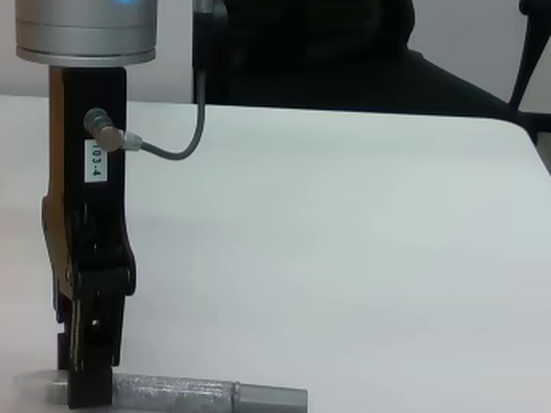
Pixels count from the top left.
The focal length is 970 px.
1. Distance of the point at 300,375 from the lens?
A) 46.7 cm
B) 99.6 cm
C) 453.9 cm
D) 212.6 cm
A) 46.7 cm
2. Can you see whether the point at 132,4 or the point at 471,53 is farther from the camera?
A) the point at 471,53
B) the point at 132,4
A) the point at 471,53
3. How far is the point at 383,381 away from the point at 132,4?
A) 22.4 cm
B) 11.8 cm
A) 22.4 cm
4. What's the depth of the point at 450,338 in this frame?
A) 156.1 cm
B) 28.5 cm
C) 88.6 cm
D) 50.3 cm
D) 50.3 cm
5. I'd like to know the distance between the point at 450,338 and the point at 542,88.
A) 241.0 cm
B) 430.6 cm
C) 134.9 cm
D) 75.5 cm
A) 241.0 cm
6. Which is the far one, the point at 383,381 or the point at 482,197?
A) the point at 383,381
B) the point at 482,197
B) the point at 482,197
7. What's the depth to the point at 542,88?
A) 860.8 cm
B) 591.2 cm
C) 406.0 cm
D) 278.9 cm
D) 278.9 cm
